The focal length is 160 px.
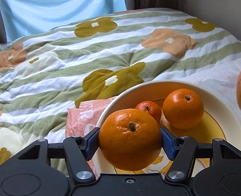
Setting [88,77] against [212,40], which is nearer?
[88,77]

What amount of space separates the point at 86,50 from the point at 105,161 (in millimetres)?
660

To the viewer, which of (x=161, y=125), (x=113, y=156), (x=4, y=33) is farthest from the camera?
(x=4, y=33)

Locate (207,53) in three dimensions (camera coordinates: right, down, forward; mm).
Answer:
(425, -218, 657)

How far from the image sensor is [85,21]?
96.1cm

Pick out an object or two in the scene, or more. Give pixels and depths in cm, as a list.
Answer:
- large orange (130, 139): 11.6 cm
- pink mat (83, 117): 23.5 cm
- plate (236, 123): 17.1 cm

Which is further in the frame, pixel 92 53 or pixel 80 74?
pixel 92 53

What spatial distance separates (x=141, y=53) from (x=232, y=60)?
44.3 cm

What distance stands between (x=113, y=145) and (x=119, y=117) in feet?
0.078

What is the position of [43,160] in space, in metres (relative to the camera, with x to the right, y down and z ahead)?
(-0.043, 0.034, 0.073)

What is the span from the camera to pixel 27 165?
6.3 cm

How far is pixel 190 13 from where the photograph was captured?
46.82 inches

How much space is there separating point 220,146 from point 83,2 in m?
1.436

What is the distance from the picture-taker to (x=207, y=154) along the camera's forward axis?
0.086 meters

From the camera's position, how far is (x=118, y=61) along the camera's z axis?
65.8cm

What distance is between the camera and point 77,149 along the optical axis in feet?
0.290

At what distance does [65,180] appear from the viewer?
0.057 meters

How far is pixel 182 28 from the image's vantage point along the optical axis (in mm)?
842
